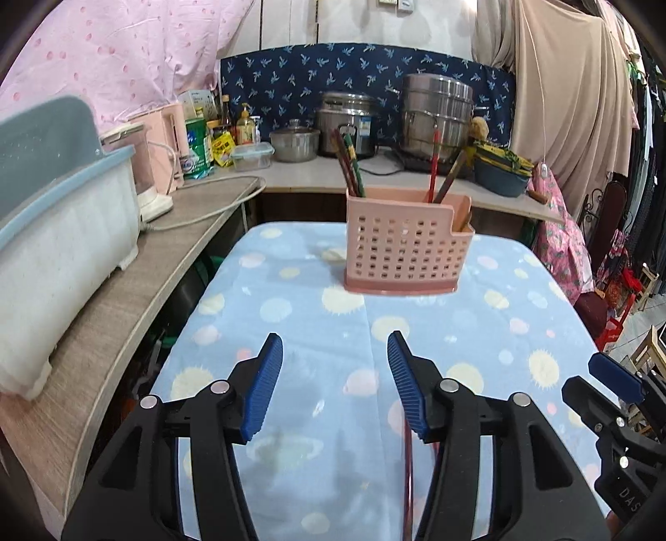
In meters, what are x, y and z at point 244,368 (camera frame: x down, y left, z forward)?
(0.038, 0.034, 0.089)

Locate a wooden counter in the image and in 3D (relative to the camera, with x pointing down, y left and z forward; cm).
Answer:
(125,300), at (4.1, 28.2, 26.0)

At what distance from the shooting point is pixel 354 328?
327 mm

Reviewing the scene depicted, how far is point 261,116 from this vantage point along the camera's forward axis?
3.504 feet

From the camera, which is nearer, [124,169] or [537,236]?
[124,169]

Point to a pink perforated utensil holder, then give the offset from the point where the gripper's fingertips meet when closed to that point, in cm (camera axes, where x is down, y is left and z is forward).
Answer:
(406, 250), offset (-6.1, -9.9, 20.5)

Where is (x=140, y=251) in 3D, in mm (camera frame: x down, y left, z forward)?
(-32, 337, 353)

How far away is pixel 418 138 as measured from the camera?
0.774 metres

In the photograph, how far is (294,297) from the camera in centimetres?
37.2

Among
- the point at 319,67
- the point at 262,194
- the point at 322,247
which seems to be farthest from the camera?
the point at 319,67

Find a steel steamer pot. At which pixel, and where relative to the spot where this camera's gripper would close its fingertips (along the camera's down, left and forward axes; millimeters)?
(437, 112), offset (-558, -347, 556)

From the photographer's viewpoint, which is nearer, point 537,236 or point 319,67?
point 537,236

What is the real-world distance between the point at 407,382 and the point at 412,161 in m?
0.870

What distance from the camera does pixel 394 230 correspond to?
320mm

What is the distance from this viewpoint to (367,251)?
34.5 cm

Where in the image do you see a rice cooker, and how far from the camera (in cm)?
[346,121], 81.0 cm

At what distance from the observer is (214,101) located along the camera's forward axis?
0.943 m

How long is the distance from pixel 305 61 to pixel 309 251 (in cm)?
99.5

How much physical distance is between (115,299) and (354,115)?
888mm

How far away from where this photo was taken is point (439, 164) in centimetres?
80.1

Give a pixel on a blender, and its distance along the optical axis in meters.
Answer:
[146, 179], 0.482 meters

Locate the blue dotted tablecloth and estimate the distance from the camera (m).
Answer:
(316,325), 0.331 m

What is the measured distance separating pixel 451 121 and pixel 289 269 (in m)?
0.743
